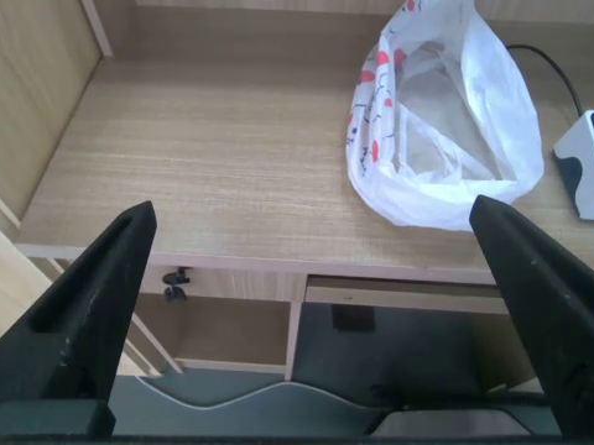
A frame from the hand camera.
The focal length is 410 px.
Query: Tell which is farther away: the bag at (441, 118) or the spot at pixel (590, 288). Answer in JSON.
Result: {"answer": "bag at (441, 118)"}
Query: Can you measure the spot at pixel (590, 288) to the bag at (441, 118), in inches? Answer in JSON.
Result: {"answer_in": 19.3}
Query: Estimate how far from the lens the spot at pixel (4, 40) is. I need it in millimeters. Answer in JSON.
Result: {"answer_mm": 392}
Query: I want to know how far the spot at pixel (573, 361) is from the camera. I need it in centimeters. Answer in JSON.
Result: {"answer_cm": 8.6}
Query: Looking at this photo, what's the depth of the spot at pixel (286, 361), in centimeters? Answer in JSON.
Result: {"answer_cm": 88.0}
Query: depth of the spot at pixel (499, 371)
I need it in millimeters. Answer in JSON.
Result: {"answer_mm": 979}
